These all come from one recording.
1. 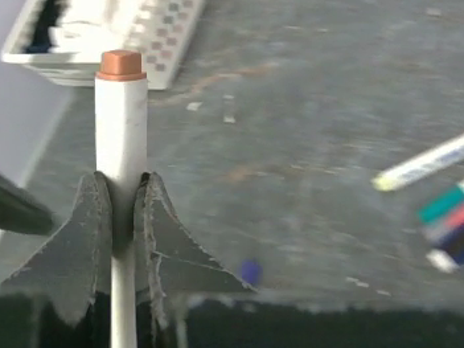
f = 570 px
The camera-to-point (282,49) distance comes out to 19.9 in.
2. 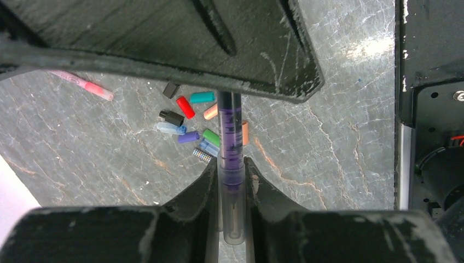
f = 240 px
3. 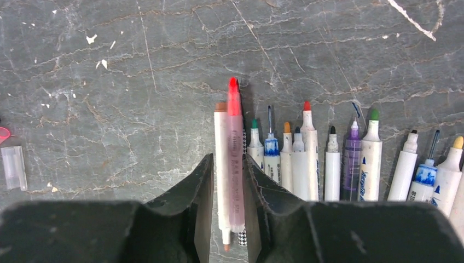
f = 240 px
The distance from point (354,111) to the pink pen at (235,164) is 3.5 in.
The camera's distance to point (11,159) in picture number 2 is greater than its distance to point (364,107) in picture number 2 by 8.3 in.
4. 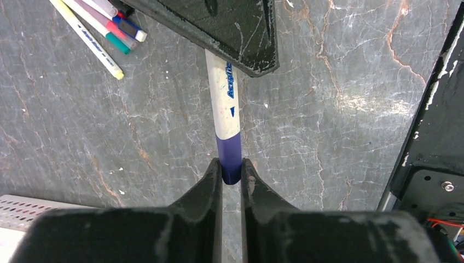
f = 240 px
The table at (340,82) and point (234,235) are 10.8 in apart.
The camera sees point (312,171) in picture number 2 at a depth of 12.8 in.
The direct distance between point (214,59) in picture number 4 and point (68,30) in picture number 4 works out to 12.6 in.
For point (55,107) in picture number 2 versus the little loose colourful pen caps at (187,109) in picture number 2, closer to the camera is the little loose colourful pen caps at (187,109) in picture number 2.
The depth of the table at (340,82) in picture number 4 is 10.2 in.
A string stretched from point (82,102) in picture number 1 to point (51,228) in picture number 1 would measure 16.8 in.
